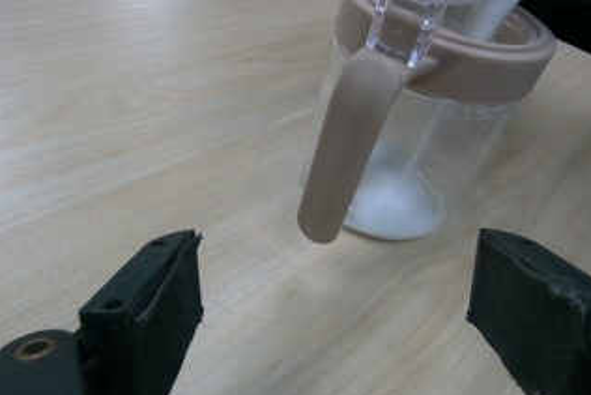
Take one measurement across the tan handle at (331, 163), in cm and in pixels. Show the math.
True size: about 6.4 cm
Opposite edges: (298, 221), (393, 60)
Apparent size = sqrt((393 - 298)^2 + (221 - 60)^2) = 187 px
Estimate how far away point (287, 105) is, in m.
0.257
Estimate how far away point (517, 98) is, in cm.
13.8
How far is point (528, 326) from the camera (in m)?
0.077
